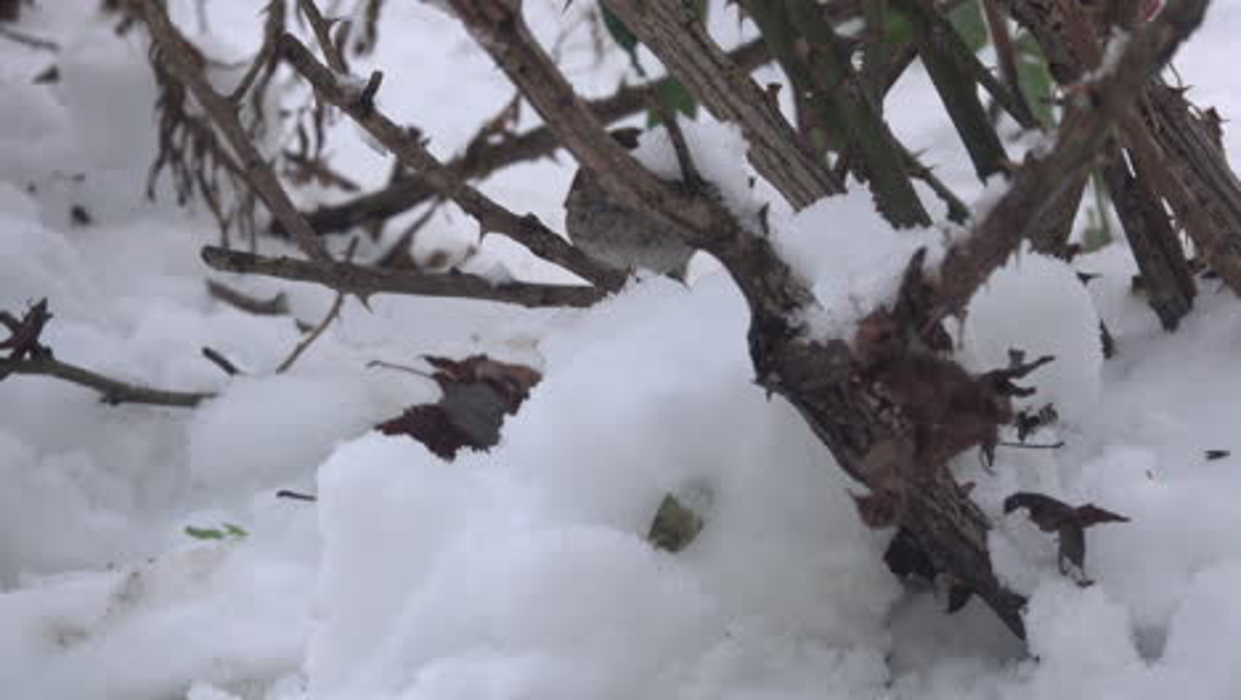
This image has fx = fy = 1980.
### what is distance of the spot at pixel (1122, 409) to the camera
Approximately 49.9 cm.

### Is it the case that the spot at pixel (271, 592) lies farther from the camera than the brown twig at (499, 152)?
no

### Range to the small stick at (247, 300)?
Close to 77.0 cm.

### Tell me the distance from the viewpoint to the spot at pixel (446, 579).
Maybe 46.3 cm.

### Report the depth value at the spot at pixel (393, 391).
It's roughly 68.1 cm from the lens.

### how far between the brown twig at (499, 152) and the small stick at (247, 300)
11.6 cm or so.

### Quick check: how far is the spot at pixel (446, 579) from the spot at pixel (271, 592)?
~11.3 cm

